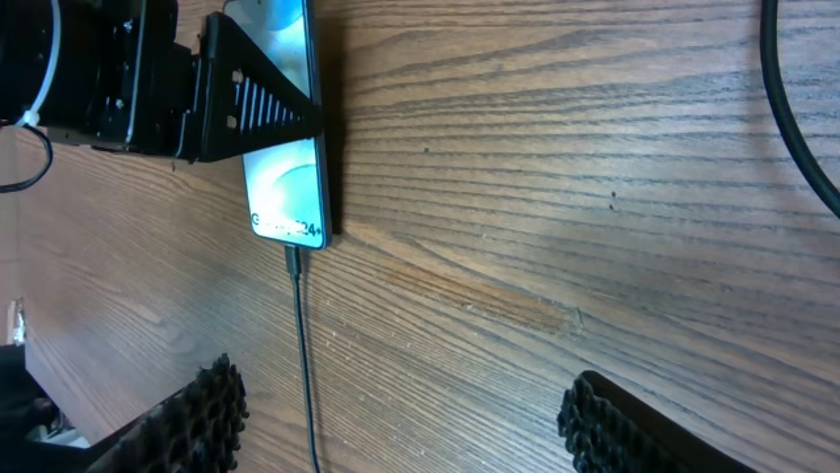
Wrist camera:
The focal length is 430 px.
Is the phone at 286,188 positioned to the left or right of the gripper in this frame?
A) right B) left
B)

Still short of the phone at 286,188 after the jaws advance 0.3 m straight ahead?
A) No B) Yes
A)

